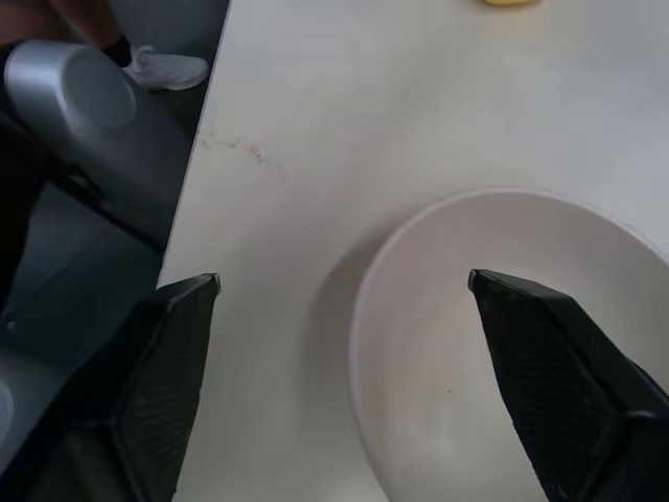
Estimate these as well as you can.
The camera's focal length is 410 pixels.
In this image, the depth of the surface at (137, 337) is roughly 6.6 centimeters.
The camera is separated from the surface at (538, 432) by 7.2 centimeters.
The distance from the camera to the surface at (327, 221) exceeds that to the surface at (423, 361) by 4.0 centimeters.
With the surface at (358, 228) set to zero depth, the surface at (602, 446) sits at -14.4 centimeters.
